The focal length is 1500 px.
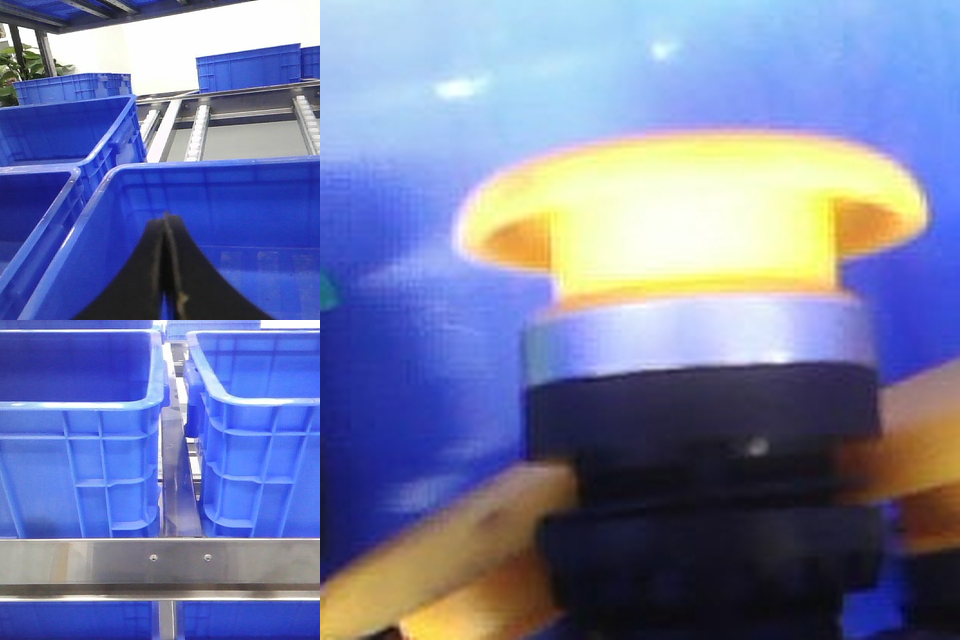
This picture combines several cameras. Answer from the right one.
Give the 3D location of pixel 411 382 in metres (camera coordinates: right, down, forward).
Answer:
(-0.025, 0.007, 0.167)

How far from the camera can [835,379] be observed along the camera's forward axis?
0.113m

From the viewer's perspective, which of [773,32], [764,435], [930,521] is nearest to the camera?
[764,435]

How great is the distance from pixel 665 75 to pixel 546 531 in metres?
0.064

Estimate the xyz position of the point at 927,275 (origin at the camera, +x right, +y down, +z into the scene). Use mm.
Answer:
(30, -5, 157)

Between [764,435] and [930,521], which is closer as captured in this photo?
[764,435]

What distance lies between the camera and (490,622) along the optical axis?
136mm

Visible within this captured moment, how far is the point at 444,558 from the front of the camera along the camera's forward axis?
0.134m

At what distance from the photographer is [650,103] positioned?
16.3 cm

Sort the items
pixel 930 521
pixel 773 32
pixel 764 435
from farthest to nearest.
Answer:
pixel 773 32, pixel 930 521, pixel 764 435

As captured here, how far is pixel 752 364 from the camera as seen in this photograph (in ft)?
0.365

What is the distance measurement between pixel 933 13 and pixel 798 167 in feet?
0.174

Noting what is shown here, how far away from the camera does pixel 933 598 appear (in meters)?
0.132

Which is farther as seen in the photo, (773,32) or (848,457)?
(773,32)

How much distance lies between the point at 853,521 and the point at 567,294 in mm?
29

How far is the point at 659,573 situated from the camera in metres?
0.112

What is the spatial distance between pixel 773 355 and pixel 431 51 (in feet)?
0.237

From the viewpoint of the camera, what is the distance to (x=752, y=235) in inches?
4.45

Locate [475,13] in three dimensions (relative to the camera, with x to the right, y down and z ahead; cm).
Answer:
(-1.8, -3.3, 16.7)

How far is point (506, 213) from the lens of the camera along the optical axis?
4.64 inches

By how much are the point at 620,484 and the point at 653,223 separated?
20 millimetres

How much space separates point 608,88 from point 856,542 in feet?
0.226
